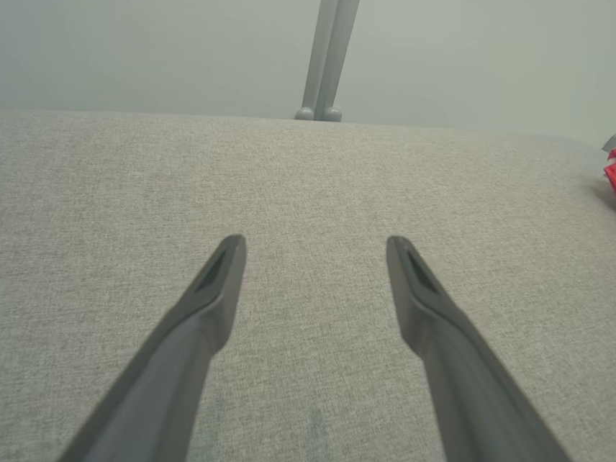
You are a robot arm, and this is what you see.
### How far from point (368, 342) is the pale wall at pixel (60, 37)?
About 0.601 metres.

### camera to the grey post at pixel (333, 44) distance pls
About 0.627 metres.

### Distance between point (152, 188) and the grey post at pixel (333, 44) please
About 0.514 metres.

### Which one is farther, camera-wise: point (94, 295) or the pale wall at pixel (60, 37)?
The pale wall at pixel (60, 37).

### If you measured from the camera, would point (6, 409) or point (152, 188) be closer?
Point (6, 409).

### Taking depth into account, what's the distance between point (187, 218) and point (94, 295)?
About 0.073 metres.

